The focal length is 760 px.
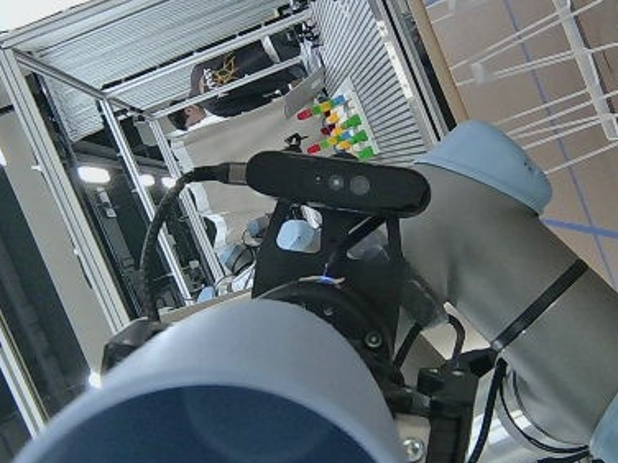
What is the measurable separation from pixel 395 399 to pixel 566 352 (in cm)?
15.5

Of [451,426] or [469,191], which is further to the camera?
[469,191]

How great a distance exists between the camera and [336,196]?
34.8cm

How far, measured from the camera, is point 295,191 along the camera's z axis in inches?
13.85

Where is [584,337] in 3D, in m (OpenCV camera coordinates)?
(0.152, 0.058, 0.416)

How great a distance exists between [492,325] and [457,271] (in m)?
0.04

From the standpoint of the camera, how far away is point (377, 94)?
91.70 inches

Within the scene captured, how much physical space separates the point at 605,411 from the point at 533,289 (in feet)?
0.25

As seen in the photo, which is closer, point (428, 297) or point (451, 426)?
point (451, 426)

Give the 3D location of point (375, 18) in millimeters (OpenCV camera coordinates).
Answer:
(173, -553, 1949)

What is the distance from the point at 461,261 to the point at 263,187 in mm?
137

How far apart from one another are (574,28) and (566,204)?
0.32 metres

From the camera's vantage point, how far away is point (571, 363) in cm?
41.8

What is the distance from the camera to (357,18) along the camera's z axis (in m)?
2.16

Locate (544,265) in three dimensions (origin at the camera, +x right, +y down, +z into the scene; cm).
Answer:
(13.3, 1.9, 42.6)

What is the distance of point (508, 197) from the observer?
44.1 centimetres

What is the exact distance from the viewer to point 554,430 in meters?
0.45

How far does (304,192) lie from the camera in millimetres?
350

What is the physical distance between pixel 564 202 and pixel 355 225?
0.78 metres

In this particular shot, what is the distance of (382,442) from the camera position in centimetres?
18.6
